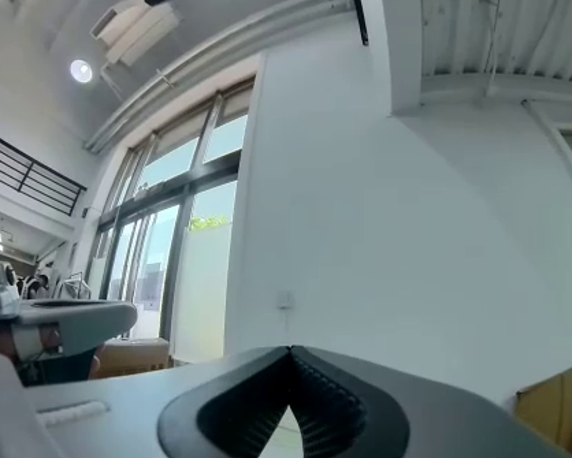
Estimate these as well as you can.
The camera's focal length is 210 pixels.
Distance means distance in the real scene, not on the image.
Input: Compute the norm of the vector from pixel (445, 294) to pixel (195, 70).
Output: 14.1 feet.
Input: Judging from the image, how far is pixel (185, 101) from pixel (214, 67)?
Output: 2.6 feet.
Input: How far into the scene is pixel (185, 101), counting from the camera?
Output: 10.5 feet.
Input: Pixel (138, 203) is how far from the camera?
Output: 8.6 feet.
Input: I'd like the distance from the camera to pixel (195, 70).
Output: 9.5 feet.
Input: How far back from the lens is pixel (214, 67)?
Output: 9.4 feet.
